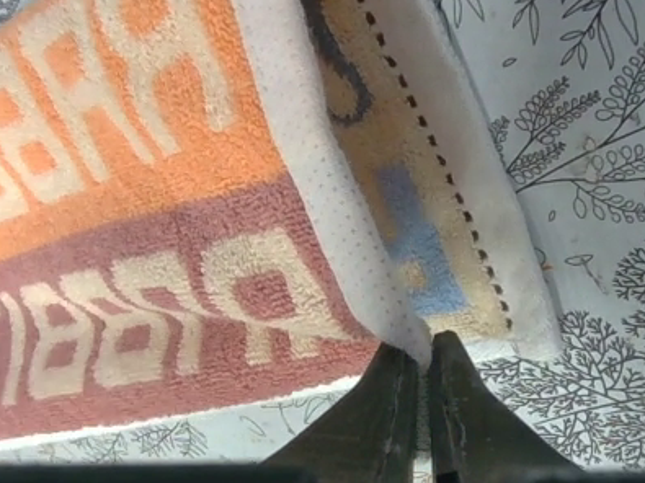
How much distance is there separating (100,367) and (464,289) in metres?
0.123

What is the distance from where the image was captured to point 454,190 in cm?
15.6

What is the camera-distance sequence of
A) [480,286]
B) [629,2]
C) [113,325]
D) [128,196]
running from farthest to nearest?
[113,325], [128,196], [480,286], [629,2]

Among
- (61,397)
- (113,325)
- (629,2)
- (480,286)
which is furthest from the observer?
(61,397)

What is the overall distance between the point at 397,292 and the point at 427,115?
4.0 centimetres

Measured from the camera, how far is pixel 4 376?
27.1cm

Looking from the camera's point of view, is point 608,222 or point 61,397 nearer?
point 608,222

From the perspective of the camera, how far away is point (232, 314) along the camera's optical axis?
18.3 cm

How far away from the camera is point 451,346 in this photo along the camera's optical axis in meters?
0.126

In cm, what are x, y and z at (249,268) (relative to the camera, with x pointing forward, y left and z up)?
(17.1, 1.6, -0.6)

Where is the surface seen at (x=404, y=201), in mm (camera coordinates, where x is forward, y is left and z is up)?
(160, -19, 9)

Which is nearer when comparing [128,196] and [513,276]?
[513,276]

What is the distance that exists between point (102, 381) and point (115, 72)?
103mm

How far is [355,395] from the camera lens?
10.4 centimetres

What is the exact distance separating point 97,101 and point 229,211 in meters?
0.043

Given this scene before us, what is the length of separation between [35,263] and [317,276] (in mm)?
112

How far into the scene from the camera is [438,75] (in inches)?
5.76

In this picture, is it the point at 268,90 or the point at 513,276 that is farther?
the point at 513,276

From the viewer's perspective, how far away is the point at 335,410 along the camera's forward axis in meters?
0.099

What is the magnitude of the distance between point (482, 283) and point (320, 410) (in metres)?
0.089

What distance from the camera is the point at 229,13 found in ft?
0.460

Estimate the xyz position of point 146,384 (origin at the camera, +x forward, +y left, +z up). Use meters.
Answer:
(0.215, 0.050, -0.042)

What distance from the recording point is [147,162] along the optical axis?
6.94 inches
